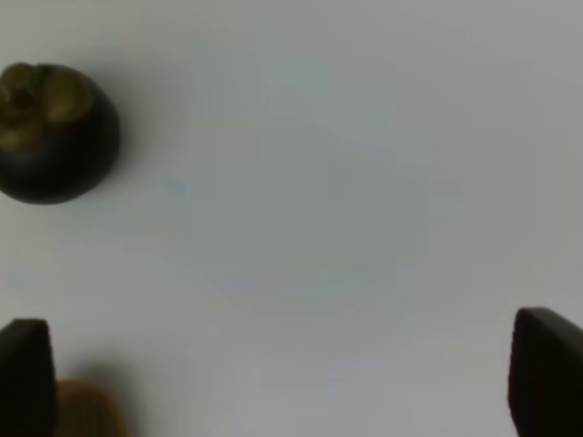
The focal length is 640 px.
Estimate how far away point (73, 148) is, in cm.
26.2
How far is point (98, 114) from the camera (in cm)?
27.2
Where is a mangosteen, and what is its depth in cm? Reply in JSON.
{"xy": [41, 130], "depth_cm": 25.8}
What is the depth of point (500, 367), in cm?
29.6
